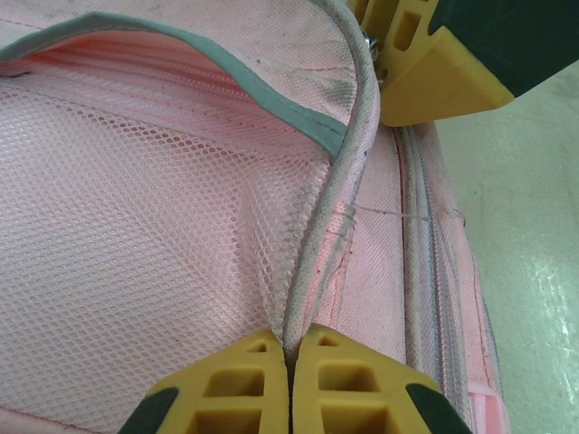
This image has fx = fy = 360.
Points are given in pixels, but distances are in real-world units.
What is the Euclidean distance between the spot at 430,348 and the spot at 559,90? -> Straight-line distance, the spot at 430,348 to the spot at 559,90: 0.215 metres.
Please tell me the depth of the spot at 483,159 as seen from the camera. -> The distance between the lens and the spot at 483,159 is 0.219 metres.
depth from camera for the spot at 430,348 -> The depth of the spot at 430,348 is 0.125 metres.
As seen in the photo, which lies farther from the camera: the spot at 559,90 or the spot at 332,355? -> For the spot at 559,90 versus the spot at 332,355, the deeper object is the spot at 559,90.
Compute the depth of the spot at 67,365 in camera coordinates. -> Measured from the camera, the spot at 67,365 is 0.108 metres away.
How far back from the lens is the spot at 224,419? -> The depth of the spot at 224,419 is 0.060 metres.
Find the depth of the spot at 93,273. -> The spot at 93,273 lies at roughly 0.118 metres from the camera.
